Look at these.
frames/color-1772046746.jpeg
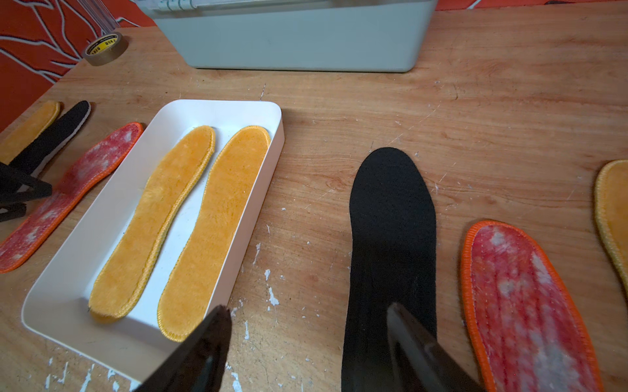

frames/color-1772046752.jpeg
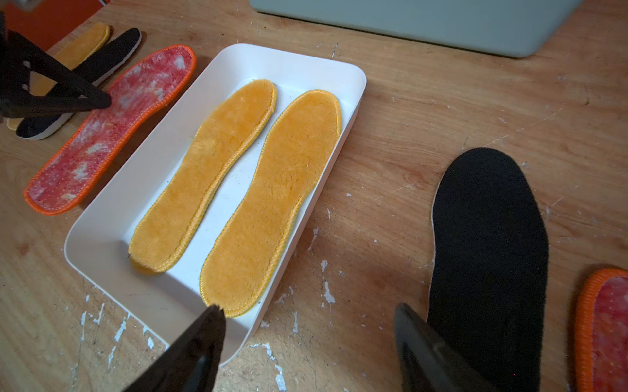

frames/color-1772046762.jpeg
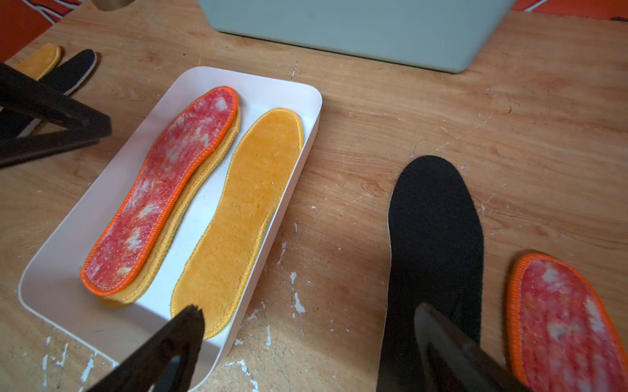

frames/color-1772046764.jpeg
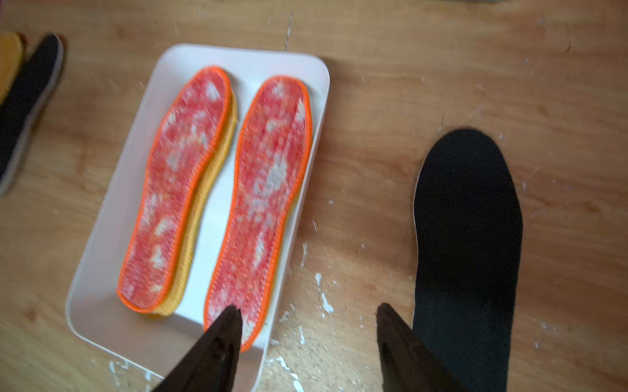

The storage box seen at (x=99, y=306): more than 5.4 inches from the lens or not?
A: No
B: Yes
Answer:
B
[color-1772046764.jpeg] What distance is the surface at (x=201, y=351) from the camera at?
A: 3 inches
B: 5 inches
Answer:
A
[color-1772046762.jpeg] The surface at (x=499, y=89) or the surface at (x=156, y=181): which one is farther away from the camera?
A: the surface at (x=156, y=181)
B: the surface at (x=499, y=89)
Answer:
B
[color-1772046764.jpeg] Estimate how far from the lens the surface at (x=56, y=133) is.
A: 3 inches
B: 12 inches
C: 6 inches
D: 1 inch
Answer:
B
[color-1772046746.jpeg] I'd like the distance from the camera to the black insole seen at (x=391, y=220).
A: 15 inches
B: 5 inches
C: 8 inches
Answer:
C
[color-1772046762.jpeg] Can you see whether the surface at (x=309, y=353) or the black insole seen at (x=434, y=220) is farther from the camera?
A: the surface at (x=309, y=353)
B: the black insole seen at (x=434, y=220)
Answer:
B
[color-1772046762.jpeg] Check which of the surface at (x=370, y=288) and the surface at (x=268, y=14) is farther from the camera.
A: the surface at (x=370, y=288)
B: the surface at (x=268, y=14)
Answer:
B
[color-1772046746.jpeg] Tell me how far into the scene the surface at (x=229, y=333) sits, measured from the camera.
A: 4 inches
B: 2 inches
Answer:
A
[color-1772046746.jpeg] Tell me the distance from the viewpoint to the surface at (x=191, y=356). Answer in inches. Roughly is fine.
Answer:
3 inches
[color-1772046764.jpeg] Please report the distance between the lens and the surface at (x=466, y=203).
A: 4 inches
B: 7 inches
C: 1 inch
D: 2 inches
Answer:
B
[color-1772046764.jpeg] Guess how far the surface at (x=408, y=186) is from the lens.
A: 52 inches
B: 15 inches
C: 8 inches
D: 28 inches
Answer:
C
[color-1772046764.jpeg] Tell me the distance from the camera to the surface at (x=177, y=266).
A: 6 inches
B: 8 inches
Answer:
B
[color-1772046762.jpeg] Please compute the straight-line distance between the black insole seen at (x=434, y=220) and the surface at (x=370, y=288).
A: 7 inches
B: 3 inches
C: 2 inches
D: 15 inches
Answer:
B
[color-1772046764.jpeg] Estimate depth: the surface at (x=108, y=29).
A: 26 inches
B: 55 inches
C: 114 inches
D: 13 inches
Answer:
D
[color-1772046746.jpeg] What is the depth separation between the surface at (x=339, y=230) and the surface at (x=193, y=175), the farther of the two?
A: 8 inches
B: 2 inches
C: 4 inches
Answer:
B
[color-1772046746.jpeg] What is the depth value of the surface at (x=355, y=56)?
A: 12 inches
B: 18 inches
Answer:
A
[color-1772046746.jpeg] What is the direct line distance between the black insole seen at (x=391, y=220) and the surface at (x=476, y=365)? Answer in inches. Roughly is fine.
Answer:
5 inches
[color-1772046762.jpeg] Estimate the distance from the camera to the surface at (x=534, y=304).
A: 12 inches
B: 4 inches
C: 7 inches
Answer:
C
